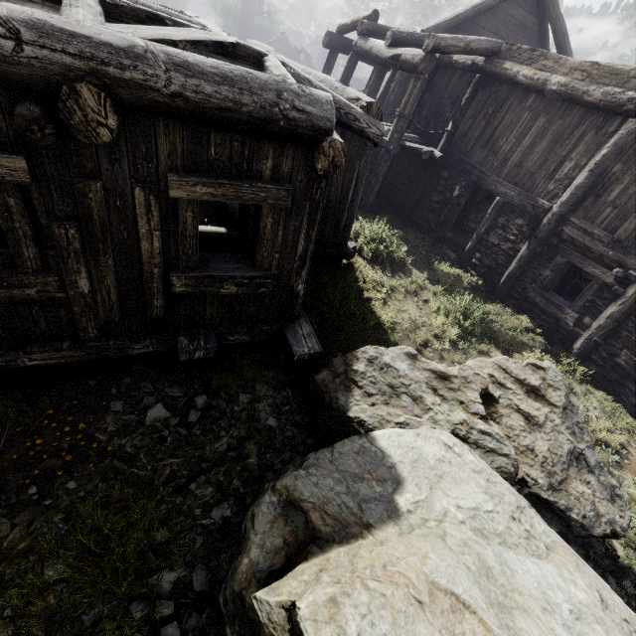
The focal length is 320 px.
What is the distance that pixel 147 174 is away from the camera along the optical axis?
3062 mm

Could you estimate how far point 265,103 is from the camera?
3.05m

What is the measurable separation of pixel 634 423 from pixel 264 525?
8099 mm

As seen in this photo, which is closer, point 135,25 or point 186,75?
point 186,75

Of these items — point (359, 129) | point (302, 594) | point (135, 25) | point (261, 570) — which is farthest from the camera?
point (359, 129)

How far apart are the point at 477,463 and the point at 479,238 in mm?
8316

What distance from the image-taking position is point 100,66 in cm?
242

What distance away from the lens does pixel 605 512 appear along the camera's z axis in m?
3.87

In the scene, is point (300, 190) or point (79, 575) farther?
point (300, 190)

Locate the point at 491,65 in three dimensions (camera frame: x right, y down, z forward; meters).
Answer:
(5.10, -7.44, 9.35)

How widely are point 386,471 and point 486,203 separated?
19.7 m

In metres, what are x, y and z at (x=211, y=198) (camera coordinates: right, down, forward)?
(-1.12, -1.26, 3.35)

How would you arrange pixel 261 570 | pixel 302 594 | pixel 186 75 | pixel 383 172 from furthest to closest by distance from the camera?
pixel 383 172 → pixel 186 75 → pixel 261 570 → pixel 302 594

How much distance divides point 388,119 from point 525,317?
1001 cm

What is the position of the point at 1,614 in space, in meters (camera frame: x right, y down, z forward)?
(-2.45, 2.30, 2.46)

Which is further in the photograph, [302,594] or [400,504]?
[400,504]

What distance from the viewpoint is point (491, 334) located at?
770 cm

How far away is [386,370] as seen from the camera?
4301 millimetres

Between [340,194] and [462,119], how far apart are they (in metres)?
6.74

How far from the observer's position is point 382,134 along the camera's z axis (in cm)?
623

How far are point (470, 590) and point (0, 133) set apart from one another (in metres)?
4.70

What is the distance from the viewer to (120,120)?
2.72 m

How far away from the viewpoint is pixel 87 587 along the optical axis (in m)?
2.51
